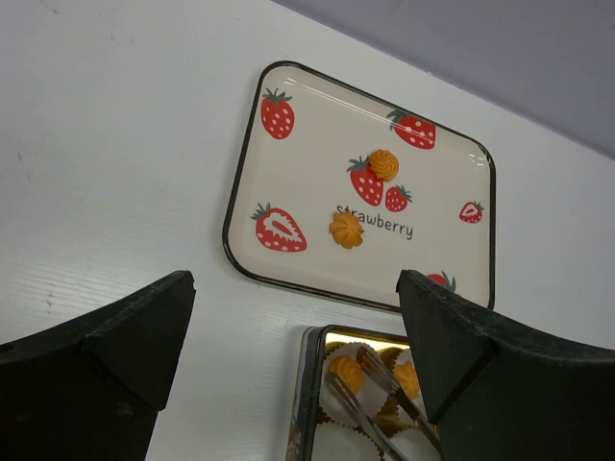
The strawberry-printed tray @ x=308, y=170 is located 30cm from the end effector's fingertips.
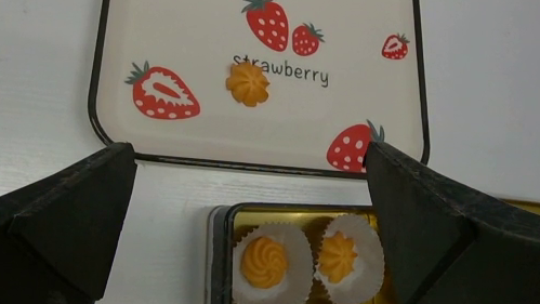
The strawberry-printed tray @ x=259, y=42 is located 28cm from the end effector's fingertips.
